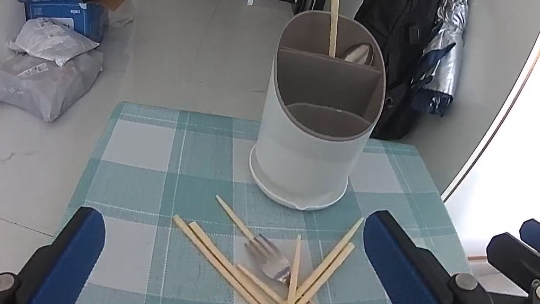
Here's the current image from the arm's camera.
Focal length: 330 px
Does a leftward nudge carry the spoon bowl located at [360, 53] toward the centre or away from the centre of the image?
toward the centre

Which side of the image centre is crowded by the blue box located at [57, 17], left or right?
left

Trimming one side off the image so that the part of the spoon bowl located at [360, 53] is cut out, which side goes, the right or left?
right

